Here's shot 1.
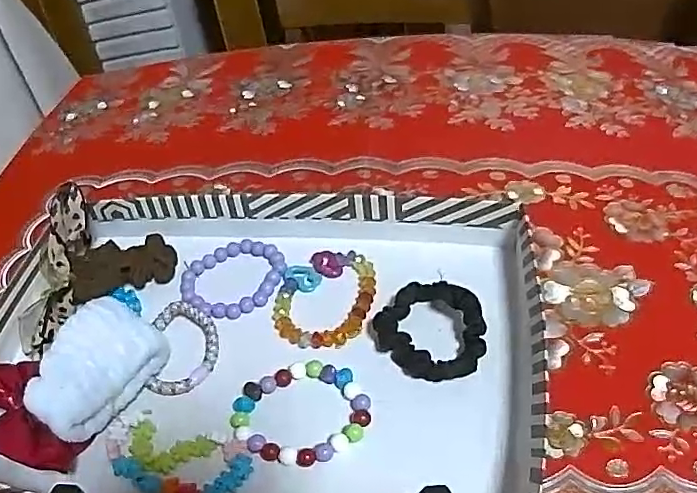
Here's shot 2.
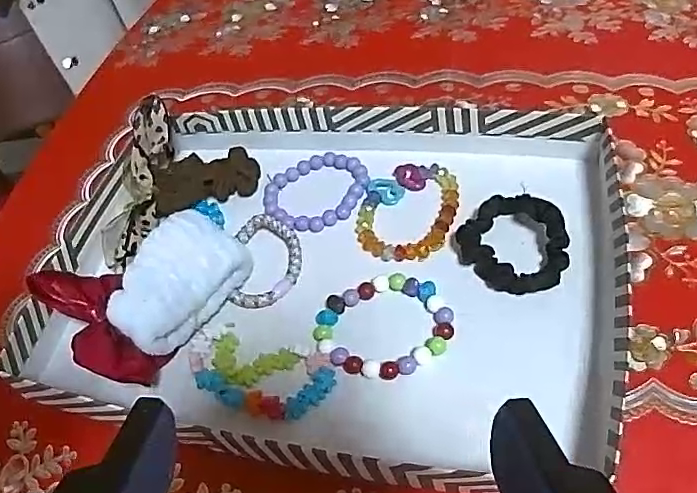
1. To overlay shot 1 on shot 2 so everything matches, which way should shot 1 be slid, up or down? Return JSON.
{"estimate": "up"}
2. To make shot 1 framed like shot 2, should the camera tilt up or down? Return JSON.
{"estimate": "down"}
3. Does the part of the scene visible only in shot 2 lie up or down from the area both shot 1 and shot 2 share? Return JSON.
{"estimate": "down"}
